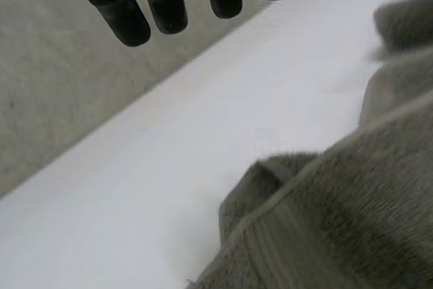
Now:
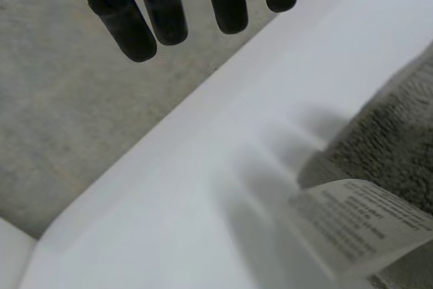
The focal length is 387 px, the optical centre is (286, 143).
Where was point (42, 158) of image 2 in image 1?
out of view
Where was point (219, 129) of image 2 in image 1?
[23, 241]
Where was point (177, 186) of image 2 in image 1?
out of view
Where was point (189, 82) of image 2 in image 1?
[19, 173]
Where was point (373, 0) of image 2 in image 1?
[165, 140]
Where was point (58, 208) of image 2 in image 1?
out of view
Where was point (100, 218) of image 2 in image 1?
out of view
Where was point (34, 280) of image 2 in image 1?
out of view
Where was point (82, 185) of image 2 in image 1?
out of view
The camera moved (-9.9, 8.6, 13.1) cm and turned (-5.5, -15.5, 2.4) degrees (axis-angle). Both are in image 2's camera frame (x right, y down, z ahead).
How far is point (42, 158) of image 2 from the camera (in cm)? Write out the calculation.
Same point in image 1: out of view, so can't triangulate
Estimated depth ≈ 50.3 cm
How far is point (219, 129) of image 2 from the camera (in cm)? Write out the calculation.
Same point in image 1: (23, 241)
Lens distortion: small
Corrected for the turn = (23, 241) rotated by (5.5, 15.5, -2.4) degrees = (161, 200)
Parallax in y = 200 − 129 = 71 px
Pixels from centre = 200 − 143 = 57 px
Depth = (focal length × move down − pixels from centre × move ahead) ÷ parallax = (387 × 8.6 − 57 × 13.1) ÷ 71 = (3328.2 − 746.7) ÷ 71 = 2581.5 ÷ 71 = 36.4 cm
